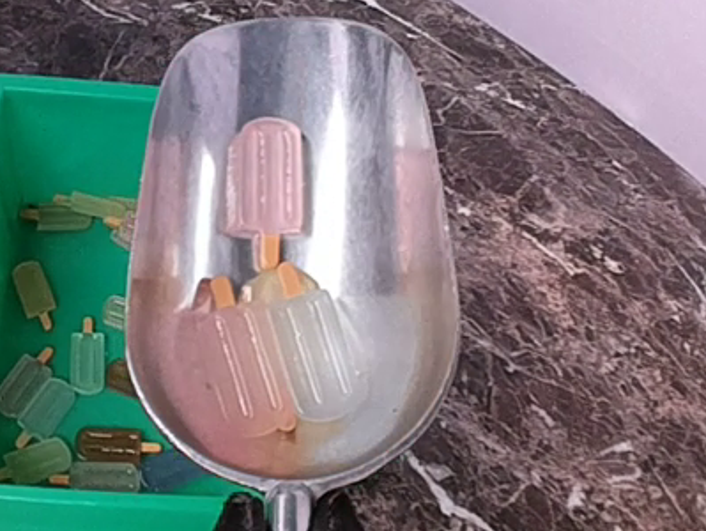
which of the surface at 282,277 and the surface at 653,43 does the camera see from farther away surface at 653,43
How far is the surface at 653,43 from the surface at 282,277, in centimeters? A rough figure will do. 49
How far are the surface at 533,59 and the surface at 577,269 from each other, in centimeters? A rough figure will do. 24
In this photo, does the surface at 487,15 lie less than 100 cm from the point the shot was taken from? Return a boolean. True
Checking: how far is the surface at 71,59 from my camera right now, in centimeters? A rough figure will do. 38
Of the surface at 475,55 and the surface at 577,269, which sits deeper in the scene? surface at 475,55
